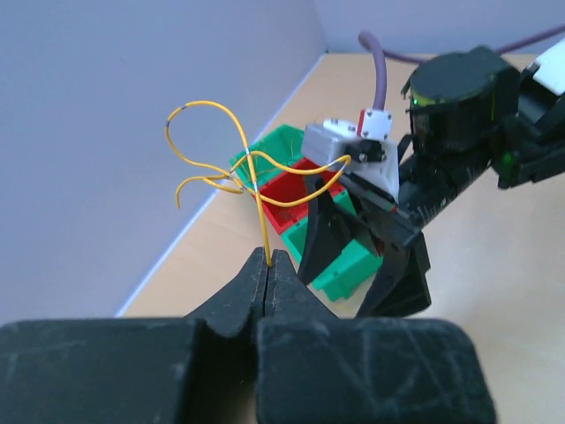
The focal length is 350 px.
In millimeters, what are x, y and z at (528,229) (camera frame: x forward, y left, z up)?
(499, -355, -18)

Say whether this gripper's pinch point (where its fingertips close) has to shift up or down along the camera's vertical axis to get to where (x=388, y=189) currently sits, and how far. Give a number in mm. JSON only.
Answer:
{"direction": "up", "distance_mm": 37}

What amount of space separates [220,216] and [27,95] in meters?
0.385

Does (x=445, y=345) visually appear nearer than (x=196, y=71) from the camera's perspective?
Yes

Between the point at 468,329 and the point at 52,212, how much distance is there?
629mm

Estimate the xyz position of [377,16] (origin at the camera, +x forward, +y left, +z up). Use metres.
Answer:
(0.832, -0.224, 0.487)

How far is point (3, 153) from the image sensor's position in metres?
0.461

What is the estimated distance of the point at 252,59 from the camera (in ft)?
2.563

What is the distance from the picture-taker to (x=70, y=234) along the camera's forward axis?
22.18 inches

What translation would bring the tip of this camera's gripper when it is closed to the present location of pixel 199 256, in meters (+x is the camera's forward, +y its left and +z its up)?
(0.547, 0.166, -0.064)

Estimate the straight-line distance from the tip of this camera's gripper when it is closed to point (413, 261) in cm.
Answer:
14.8

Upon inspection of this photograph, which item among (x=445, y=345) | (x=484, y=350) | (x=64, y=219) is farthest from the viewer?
(x=64, y=219)

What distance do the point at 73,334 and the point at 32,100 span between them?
0.574 metres

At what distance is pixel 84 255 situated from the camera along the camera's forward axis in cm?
59.3

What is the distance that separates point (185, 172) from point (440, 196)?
0.553m

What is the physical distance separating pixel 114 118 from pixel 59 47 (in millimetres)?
121

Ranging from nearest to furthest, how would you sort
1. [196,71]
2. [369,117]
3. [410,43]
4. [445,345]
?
1. [445,345]
2. [369,117]
3. [196,71]
4. [410,43]

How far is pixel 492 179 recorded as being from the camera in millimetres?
566

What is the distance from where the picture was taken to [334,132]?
24.1 cm

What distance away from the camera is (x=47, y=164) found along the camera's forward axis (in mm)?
508

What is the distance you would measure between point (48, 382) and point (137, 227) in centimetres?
68.4

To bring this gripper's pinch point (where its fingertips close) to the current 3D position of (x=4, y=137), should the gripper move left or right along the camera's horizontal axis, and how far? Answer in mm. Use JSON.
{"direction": "left", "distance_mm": 370}

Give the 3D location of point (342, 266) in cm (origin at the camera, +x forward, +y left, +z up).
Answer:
(49.0, -8.2, -7.0)

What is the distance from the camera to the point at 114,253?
63.7cm

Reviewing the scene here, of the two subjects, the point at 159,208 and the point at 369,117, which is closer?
the point at 369,117

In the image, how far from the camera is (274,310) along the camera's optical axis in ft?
0.268
